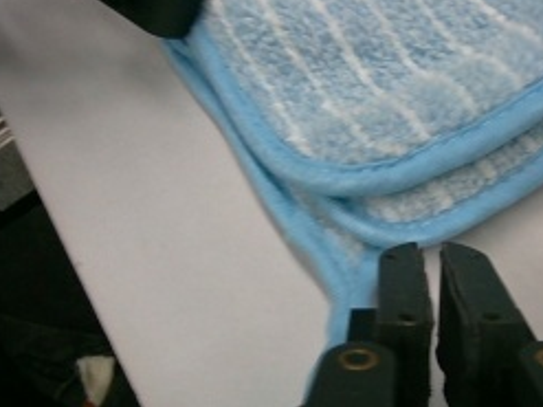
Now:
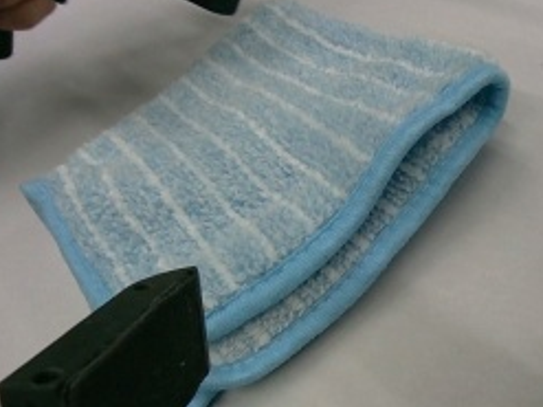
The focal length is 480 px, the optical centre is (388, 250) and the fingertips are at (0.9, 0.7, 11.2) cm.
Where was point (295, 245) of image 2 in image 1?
[499, 101]
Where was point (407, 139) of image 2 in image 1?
out of view
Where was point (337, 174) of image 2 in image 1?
out of view
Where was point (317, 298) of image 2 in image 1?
[510, 168]
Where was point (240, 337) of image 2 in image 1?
[421, 196]
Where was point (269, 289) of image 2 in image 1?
[464, 145]
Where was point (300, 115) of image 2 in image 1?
out of view
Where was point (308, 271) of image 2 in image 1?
[511, 134]
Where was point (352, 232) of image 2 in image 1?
out of view
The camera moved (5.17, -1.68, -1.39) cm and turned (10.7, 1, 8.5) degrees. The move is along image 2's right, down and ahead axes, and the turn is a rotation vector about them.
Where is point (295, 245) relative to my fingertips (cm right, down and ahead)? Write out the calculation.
Match in image 1: (499, 101)
Lens distortion: small
Corrected for the turn = (499, 101) rotated by (-10.7, -1, -8.5) degrees = (470, 182)
Disparity in x = 470 - 295 = 175 px
Pixels from centre = 470 - 388 = 82 px
Depth = (focal length * move right - pixels from centre * move ahead) / disparity = (480 * 5.17 - 82 * (-1.39)) / 175 = (2481.6 - (-113.98)) / 175 = 2595.58 / 175 = 14.8 cm
Right of the camera = (x - centre x) * depth / focal length = (295 - 388) * 14.8 / 480 = -2.9 cm
Down from the camera = (y - centre y) * depth / focal length = (245 - 250) * 14.8 / 480 = -0.2 cm
From the fingertips = (right, down, depth) - fingertips = (-2.9, -0.2, 14.8) - (0.9, 0.7, 11.2) = (-3.8, -0.9, 3.6) cm
Between the fingers? no
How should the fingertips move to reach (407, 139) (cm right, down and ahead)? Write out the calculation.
Match in image 1: out of view, so can't triangulate
Depth: about 14.5 cm
Right of the camera = (x - centre x) * depth / focal length = (407 - 388) * 14.5 / 480 = 0.6 cm
Down from the camera = (y - centre y) * depth / focal length = (139 - 250) * 14.5 / 480 = -3.4 cm
From the fingertips = (right, down, depth) - fingertips = (0.6, -3.4, 14.5) - (0.9, 0.7, 11.2) = (-0.3, -4.1, 3.3) cm
Between the fingers? no
